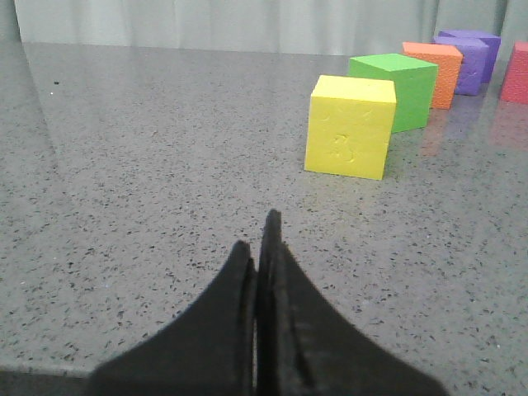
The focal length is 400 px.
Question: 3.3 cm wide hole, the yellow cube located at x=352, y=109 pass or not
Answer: Nope

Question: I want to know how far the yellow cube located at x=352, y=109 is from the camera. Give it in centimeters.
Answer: About 28.8 cm

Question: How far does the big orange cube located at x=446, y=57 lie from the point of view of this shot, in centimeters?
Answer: About 43.4 cm

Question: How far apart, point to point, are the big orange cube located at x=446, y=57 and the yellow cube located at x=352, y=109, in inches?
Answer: About 8.4 in

